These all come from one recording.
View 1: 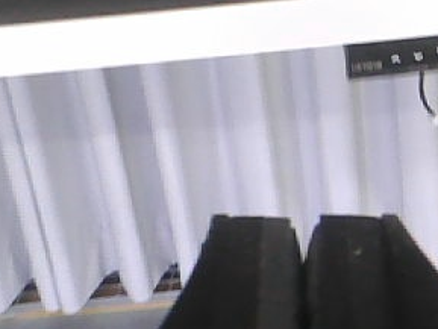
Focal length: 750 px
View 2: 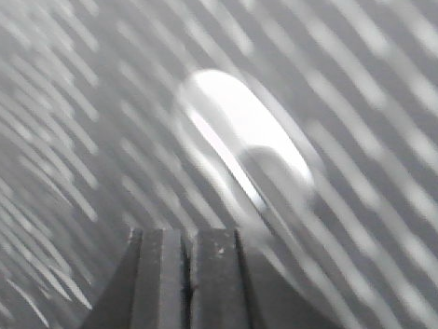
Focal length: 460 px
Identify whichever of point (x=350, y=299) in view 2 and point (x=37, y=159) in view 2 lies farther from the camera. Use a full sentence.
Of point (x=350, y=299) in view 2 and point (x=37, y=159) in view 2, the more distant from the viewpoint is point (x=37, y=159) in view 2.
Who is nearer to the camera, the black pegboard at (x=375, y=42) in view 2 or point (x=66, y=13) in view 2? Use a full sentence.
Looking at the black pegboard at (x=375, y=42) in view 2 and point (x=66, y=13) in view 2, what sits nearer the lens is the black pegboard at (x=375, y=42) in view 2.
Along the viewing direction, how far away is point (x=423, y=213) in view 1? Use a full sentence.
The scene depth at point (x=423, y=213) in view 1 is 1.37 metres.
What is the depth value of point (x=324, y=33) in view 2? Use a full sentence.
Looking through the camera, point (x=324, y=33) in view 2 is about 0.17 metres away.
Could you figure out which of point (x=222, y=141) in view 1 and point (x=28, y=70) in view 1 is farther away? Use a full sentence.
Seen from the camera, of point (x=222, y=141) in view 1 and point (x=28, y=70) in view 1 the further one is point (x=222, y=141) in view 1.
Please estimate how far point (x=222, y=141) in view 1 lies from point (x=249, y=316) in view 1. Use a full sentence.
Measured in 3D, the distance from point (x=222, y=141) in view 1 to point (x=249, y=316) in view 1 is 1.27 metres.
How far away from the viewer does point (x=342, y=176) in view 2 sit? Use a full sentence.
Measured from the camera, point (x=342, y=176) in view 2 is 0.17 metres away.
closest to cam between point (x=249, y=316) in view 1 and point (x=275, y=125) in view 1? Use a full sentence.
Of point (x=249, y=316) in view 1 and point (x=275, y=125) in view 1, the shallower in depth is point (x=249, y=316) in view 1.
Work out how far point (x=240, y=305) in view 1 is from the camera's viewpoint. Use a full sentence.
Point (x=240, y=305) in view 1 lies at roughly 0.09 metres from the camera.
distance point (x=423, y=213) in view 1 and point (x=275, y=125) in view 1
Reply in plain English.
Straight-line distance, point (x=423, y=213) in view 1 to point (x=275, y=125) in view 1: 0.32 metres.
